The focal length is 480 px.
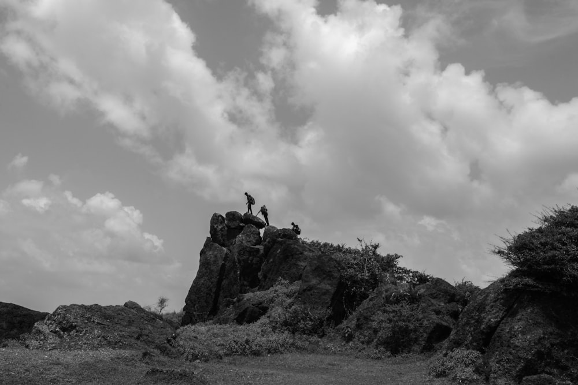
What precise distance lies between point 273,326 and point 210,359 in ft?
27.6

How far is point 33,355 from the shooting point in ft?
57.0

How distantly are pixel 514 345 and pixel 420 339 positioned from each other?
7.78 metres

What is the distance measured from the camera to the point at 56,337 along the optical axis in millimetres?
20234

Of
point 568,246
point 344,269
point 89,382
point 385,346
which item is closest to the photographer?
point 89,382

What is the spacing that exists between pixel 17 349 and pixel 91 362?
4432 mm

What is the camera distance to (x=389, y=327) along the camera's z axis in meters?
25.8

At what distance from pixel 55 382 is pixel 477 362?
14.9 meters

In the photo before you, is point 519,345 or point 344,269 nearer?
point 519,345

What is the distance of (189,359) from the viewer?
810 inches

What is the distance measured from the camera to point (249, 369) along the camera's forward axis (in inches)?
794

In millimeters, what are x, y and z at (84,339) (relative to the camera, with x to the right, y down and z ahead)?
(-8655, 6226, 20219)

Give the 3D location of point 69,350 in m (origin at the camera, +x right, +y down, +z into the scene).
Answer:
(-8.84, 6.36, 19.23)

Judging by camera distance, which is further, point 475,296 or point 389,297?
point 389,297

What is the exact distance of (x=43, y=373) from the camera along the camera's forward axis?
15.1 metres

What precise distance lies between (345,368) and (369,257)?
15.2 metres

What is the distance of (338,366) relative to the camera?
22.3 metres

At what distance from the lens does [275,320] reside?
3027 cm

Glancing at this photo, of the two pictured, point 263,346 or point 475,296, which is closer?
point 475,296

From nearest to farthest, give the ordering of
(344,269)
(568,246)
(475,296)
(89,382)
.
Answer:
(89,382), (568,246), (475,296), (344,269)

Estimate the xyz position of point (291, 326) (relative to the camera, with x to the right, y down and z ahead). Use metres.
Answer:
(0.13, 8.29, 29.59)

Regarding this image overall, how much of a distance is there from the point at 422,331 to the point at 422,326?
29 centimetres

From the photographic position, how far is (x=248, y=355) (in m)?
24.7
